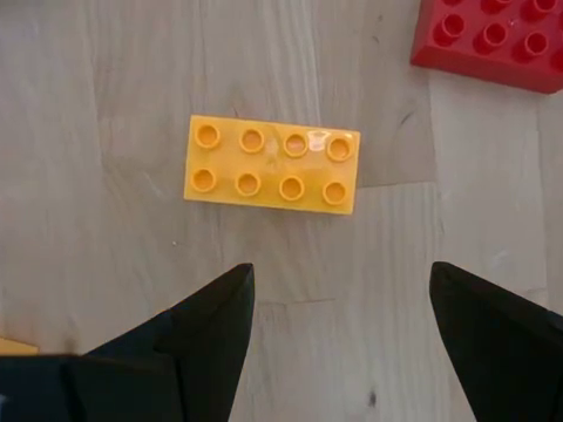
[request] Would pushing the yellow eight-stud brick near 273,163 to the right, as seen from the camera, move it toward the red brick near 509,42?
[reply] Yes.
[request] Approaching the yellow eight-stud brick near 273,163 to sweep it apart from the red brick near 509,42: come at it from the right or left, in camera terms?
[reply] Right.
